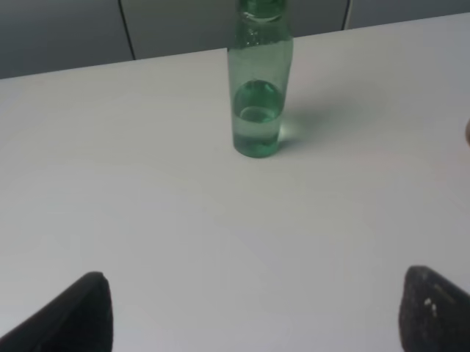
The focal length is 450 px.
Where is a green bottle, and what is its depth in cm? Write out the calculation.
Position in the image: (260, 55)
Opposite edges: (229, 78), (288, 78)
Size in pixels = 288 - 229 = 59 px
True size ≈ 6.0 cm
Depth = focal length × true size / size in pixels = 450 × 6.0 / 59 = 45.8 cm
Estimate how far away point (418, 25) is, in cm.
68.9
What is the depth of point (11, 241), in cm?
48.0
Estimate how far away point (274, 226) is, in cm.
48.6
